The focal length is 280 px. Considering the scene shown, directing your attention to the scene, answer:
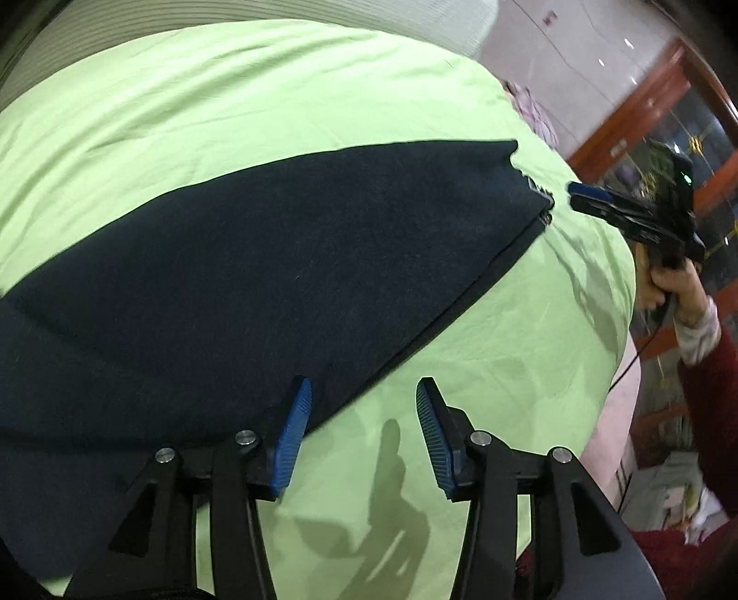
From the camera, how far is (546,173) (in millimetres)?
388

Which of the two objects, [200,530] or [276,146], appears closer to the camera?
[200,530]

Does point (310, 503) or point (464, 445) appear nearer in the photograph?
point (464, 445)

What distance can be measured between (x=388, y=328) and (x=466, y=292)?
7.3cm

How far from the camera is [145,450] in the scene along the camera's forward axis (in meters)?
0.090

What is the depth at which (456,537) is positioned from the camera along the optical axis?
128 millimetres

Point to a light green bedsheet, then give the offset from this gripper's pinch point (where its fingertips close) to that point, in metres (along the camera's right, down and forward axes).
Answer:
(231, 93), offset (-0.141, -0.269, 0.084)

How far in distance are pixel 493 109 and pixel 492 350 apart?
56.9 cm

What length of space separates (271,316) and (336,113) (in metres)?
0.248

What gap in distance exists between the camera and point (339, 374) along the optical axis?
0.139 meters

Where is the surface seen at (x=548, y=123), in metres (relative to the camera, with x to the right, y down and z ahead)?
(0.973, -0.980, 1.009)

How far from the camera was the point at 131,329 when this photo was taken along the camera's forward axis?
0.108m

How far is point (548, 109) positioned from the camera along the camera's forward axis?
1.124m

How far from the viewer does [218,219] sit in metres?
0.146

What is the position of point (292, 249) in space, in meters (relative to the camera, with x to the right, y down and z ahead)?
(-0.040, -0.035, 0.157)

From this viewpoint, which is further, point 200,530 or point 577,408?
point 577,408

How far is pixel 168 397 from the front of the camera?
0.103 m

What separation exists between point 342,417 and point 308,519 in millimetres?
58
